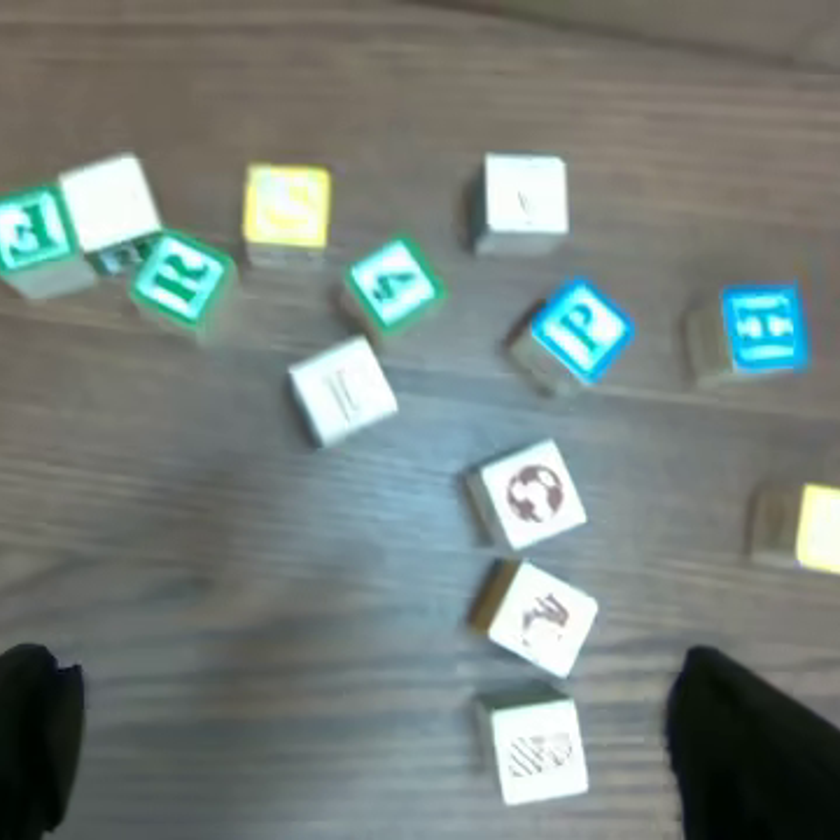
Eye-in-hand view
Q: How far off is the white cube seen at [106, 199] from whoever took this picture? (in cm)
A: 27.5 cm
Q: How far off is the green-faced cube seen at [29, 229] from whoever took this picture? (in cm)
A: 27.3 cm
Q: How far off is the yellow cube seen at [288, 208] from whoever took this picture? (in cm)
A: 27.9 cm
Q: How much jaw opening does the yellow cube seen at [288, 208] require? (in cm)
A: 3.1 cm
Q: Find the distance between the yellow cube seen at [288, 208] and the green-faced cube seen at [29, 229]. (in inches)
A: 3.7 in
